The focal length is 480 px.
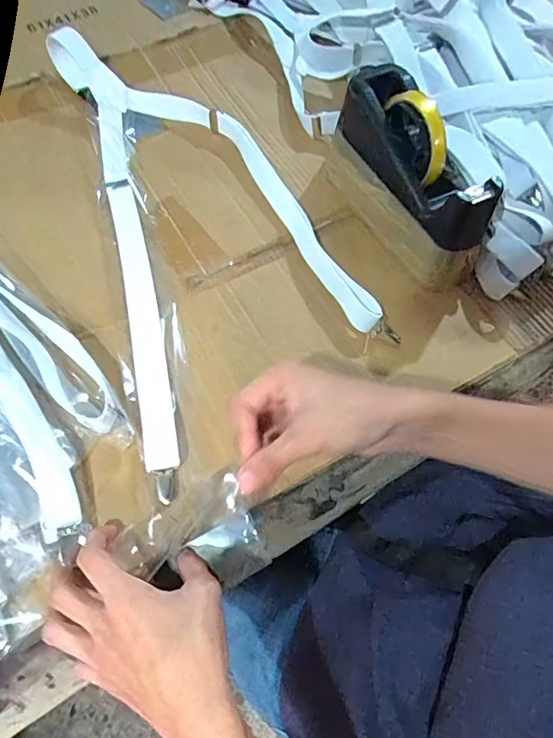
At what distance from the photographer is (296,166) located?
0.558 meters

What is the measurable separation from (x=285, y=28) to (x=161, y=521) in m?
0.622

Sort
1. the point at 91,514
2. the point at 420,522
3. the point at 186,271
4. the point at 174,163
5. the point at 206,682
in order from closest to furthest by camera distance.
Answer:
1. the point at 206,682
2. the point at 91,514
3. the point at 420,522
4. the point at 186,271
5. the point at 174,163

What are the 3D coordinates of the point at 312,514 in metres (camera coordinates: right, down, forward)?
(0.031, 0.123, 0.408)

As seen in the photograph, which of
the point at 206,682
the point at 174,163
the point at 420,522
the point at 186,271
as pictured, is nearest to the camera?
the point at 206,682

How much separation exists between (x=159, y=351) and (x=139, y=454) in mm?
96

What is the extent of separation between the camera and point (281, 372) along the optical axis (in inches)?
13.08

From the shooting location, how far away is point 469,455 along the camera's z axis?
339mm

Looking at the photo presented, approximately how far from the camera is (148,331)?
1.459 feet

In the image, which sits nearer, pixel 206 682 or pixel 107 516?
pixel 206 682

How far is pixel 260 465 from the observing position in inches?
12.15

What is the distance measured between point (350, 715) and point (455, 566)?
0.138 metres

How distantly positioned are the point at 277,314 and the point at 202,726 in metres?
0.324

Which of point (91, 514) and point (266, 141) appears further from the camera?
point (266, 141)

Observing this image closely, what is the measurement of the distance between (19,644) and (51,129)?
524mm

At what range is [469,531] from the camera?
1.309 feet

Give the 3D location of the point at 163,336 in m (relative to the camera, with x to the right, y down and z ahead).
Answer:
(-0.104, -0.030, 0.442)

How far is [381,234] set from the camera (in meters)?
0.500

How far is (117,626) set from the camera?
0.986 feet

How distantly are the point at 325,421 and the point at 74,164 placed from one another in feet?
1.430

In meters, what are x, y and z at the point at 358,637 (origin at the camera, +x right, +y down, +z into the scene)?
(0.065, 0.214, 0.384)

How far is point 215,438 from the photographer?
41.4 cm
